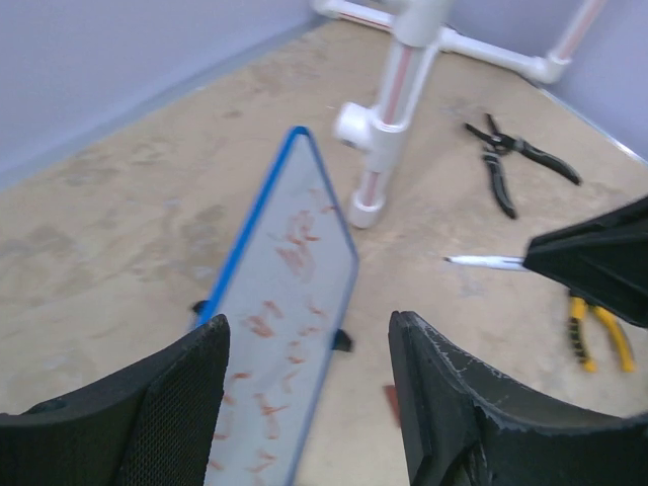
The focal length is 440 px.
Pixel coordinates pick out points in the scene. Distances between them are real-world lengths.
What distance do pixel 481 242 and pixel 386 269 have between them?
128 mm

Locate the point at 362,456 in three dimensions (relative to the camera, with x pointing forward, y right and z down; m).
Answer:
(0.409, 0.037, 0.202)

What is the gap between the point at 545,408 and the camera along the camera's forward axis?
0.070 meters

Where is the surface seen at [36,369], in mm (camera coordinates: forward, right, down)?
(430, -280, 123)

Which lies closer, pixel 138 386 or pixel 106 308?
pixel 138 386

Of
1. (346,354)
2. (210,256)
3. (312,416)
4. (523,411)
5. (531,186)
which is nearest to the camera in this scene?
(523,411)

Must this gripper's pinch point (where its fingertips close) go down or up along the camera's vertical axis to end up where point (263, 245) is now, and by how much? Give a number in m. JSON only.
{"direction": "up", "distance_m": 0.024}

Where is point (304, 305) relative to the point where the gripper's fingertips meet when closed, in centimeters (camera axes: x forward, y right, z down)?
(21.0, -1.3, 2.6)

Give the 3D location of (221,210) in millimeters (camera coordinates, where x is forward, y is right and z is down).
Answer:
(528, -123, -39)

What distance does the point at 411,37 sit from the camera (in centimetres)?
27.9

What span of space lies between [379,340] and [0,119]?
49.6 cm

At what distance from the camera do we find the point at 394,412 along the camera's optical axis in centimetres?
42.9

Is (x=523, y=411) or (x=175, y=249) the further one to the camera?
(x=175, y=249)

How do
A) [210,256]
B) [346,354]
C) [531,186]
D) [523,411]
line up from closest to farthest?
1. [523,411]
2. [346,354]
3. [210,256]
4. [531,186]

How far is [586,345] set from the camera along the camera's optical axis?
1.551 ft

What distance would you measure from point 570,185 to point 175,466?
0.628 metres

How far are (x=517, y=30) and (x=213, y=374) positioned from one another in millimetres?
782

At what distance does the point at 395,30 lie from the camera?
0.284 metres

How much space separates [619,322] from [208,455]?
533 millimetres

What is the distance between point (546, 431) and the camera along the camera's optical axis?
0.041 m

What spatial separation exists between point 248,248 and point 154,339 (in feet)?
0.794

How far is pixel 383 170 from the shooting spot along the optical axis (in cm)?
41.2

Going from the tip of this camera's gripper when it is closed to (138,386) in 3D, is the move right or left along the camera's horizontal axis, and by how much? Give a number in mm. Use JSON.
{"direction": "left", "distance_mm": 33}

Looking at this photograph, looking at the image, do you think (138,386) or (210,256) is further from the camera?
(210,256)

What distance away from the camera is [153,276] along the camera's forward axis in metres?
0.482

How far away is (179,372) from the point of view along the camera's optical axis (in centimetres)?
9.3

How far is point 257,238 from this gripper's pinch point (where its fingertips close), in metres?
0.137
